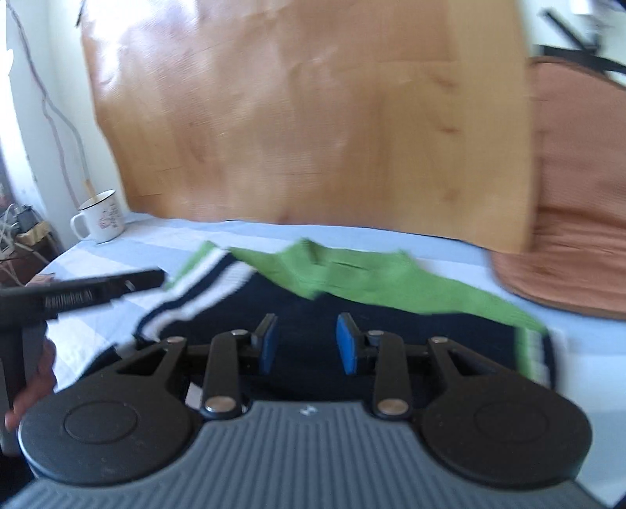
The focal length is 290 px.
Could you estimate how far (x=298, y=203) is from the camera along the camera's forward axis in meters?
0.324

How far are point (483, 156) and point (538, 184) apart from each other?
0.060 m

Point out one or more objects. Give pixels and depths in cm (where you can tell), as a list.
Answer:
- brown cushion [567, 234]
- small knitted garment [351, 297]: 23.7 cm
- white enamel mug [103, 221]: 44.9 cm

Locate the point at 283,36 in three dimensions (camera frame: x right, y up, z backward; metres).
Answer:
(-0.027, 0.217, -0.231)

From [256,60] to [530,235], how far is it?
32.1 centimetres

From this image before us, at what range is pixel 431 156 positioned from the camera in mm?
240

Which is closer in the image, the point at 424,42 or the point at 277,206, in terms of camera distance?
the point at 424,42

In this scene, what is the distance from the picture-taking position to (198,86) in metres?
0.290

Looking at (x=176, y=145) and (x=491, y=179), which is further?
(x=176, y=145)

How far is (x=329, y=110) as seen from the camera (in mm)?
258

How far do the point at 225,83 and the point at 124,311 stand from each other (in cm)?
29.2

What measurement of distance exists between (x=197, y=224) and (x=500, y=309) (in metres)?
0.389

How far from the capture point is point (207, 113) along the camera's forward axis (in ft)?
1.009

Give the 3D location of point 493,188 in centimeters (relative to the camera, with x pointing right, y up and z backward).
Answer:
(16.6, 6.0, -22.2)

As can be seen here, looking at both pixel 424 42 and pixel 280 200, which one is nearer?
pixel 424 42

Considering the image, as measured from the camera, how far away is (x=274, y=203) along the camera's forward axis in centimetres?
33.7

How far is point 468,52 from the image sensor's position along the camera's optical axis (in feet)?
0.581

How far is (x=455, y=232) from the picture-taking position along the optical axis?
0.262 metres
